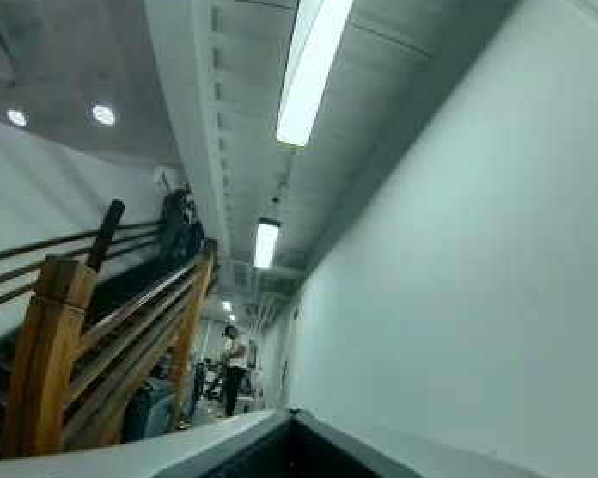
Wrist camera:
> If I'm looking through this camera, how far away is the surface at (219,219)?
2.68 m
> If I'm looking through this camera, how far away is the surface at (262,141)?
1.91 m
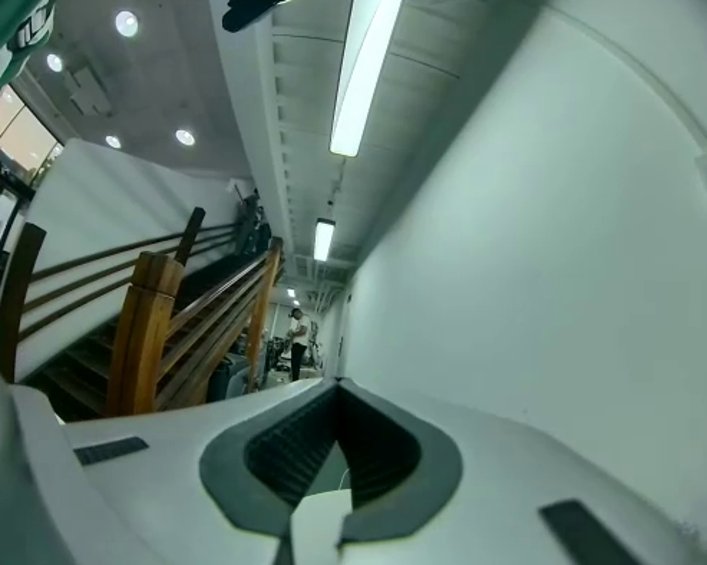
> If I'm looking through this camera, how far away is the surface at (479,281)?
0.73 m
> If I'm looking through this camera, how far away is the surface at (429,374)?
0.94 m
